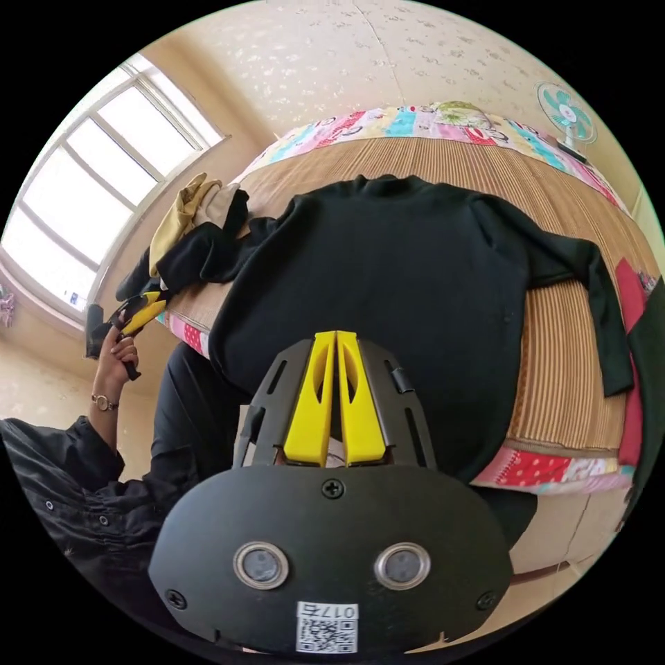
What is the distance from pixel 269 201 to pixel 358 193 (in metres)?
0.388

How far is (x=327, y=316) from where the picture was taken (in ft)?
0.932

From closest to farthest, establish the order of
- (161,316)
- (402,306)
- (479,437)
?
(479,437)
(402,306)
(161,316)

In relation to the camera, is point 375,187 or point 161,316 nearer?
point 375,187

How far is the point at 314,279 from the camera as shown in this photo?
12.29 inches

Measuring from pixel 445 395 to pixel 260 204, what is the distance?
0.773 m

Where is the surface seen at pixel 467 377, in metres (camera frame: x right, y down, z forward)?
(0.161, 0.046, 0.196)

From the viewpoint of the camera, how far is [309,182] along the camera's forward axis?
20.19 inches

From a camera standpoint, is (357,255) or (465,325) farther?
(357,255)

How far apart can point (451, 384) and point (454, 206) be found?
30.2cm

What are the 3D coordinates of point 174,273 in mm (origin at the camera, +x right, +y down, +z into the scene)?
(-467, -194, 441)

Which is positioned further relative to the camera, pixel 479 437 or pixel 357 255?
pixel 357 255

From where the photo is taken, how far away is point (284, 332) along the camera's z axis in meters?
0.301

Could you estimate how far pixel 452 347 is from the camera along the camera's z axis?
212mm

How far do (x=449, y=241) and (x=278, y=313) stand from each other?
30.2 centimetres

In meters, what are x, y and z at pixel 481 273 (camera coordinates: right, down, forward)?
(0.211, -0.093, 0.217)

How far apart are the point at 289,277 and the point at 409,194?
28.5cm

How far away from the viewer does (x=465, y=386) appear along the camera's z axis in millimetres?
194

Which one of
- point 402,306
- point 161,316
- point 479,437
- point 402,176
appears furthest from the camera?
point 161,316

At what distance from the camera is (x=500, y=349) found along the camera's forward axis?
18.6cm

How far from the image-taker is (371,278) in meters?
0.276

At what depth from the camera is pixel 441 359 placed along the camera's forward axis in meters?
0.214

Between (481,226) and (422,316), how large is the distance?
0.196 m
